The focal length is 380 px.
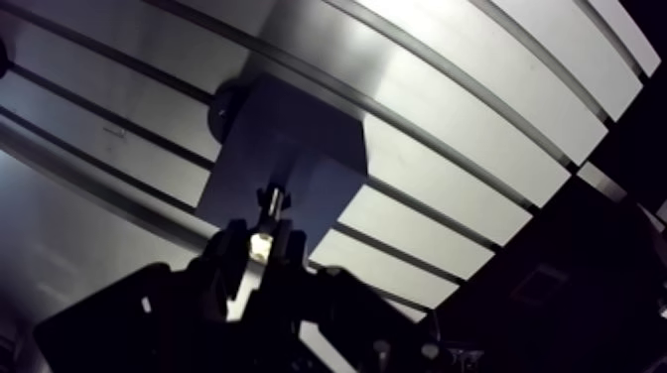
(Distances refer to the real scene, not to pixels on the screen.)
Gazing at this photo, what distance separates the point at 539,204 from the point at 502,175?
0.169 ft

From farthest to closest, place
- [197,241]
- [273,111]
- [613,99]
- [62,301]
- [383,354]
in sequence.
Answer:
[62,301], [197,241], [613,99], [273,111], [383,354]

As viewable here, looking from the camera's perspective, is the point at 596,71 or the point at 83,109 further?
the point at 83,109

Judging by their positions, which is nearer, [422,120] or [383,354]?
[383,354]

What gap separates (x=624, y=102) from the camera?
0.741ft

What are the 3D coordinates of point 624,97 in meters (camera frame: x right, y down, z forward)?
(0.231, -0.078, 0.224)

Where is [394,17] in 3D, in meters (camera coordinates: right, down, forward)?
(0.039, -0.109, 0.211)

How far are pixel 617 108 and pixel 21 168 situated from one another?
517mm

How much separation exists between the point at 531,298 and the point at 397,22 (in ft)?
6.70

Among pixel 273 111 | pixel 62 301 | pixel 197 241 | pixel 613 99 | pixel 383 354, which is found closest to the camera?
pixel 383 354

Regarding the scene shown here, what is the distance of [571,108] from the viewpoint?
235mm

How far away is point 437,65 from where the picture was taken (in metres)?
0.23

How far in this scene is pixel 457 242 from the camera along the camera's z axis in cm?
31.3

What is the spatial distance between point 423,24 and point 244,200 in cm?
15.1

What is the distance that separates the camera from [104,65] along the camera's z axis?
0.754ft

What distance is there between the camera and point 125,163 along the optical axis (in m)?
0.28

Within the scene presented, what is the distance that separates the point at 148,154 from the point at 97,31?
0.345 ft

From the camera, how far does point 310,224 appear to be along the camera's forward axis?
8.50 inches

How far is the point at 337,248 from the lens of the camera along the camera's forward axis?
0.32 m

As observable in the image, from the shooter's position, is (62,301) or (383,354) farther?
(62,301)

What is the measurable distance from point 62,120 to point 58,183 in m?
0.06

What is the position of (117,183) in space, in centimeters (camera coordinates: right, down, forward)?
(-18.3, -1.2, 29.2)

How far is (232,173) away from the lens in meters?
0.20
